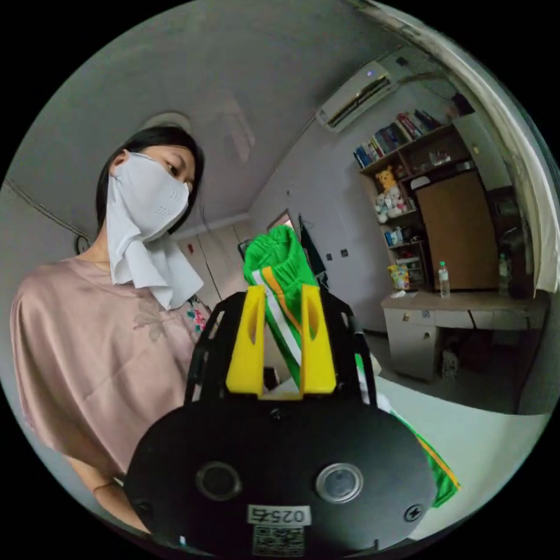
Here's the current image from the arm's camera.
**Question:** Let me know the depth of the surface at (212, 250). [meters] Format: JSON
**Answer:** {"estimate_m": 3.48}

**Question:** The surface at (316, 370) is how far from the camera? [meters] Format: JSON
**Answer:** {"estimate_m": 0.06}

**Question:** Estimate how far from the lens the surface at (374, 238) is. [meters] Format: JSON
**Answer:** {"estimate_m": 1.56}

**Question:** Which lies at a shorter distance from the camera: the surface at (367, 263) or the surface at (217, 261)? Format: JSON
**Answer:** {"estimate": "surface at (367, 263)"}

